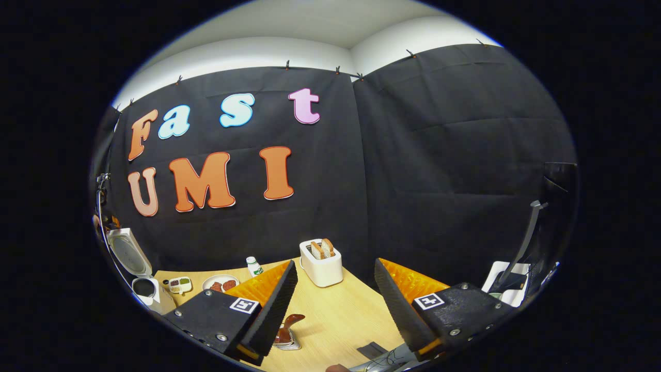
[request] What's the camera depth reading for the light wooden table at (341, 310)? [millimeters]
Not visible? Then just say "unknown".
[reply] 408
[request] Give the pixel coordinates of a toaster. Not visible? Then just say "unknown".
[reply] (321, 263)
